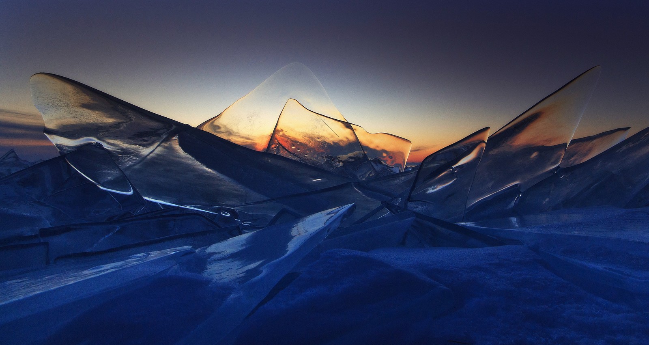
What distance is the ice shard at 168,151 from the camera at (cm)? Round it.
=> Its depth is about 126 centimeters.
